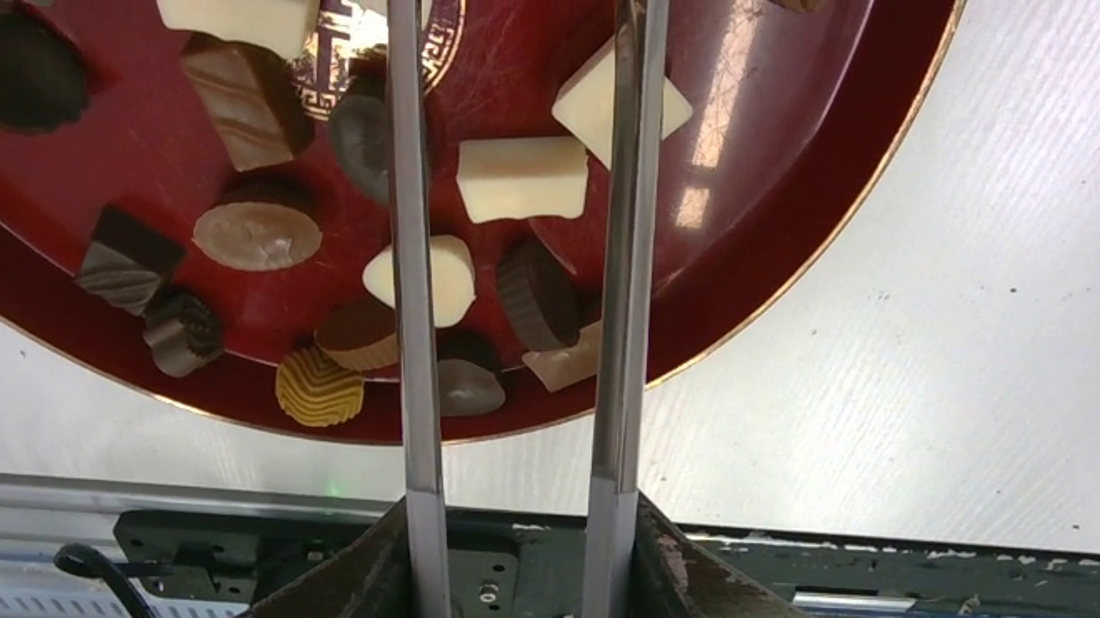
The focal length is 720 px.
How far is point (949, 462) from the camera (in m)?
0.317
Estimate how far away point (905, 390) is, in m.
0.286
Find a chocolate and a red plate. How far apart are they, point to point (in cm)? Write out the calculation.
Chocolate: at (240, 75), depth ≈ 18.2 cm
Red plate: at (805, 84), depth ≈ 19.6 cm
Gap across the image ≈ 14.9 cm
Depth gap = 19.6 - 18.2 = 1.4 cm
Straight-line distance = √(gap across the image² + depth gap²) = √(14.9² + 1.4²) = 15.0 cm
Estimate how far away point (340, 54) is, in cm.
19.3
